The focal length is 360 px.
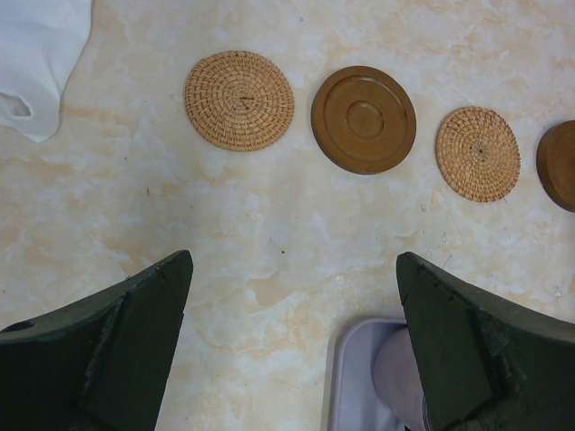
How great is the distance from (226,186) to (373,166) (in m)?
0.142

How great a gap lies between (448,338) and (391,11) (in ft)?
1.272

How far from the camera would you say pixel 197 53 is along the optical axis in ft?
1.069

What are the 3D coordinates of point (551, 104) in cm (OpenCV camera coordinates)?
(31.7, -13.3, 41.6)

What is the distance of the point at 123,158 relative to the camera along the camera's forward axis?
300 millimetres

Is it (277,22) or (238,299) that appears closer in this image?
(238,299)

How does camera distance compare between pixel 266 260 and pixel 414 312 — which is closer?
pixel 414 312

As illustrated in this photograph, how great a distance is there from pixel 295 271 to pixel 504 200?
24.9 centimetres

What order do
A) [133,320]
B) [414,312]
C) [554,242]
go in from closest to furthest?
[133,320] < [414,312] < [554,242]

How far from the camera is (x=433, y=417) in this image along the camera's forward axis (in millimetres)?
110

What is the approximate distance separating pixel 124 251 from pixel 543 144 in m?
0.453

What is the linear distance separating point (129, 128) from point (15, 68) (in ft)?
0.283

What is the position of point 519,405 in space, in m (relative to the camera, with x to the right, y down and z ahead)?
(0.046, 0.038, 0.068)

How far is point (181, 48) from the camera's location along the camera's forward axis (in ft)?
1.060

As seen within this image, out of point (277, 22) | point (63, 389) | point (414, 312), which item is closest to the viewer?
point (63, 389)

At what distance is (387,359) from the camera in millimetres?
303

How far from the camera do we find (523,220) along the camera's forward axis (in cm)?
38.6

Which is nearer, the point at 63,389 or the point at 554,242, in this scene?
the point at 63,389

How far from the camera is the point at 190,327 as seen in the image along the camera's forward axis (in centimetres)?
29.6

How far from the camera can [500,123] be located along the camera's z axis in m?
0.389

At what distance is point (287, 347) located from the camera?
312 mm

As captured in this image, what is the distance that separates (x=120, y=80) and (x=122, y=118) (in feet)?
0.113

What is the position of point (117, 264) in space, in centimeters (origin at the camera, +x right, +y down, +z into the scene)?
(-13.9, 4.0, 28.9)
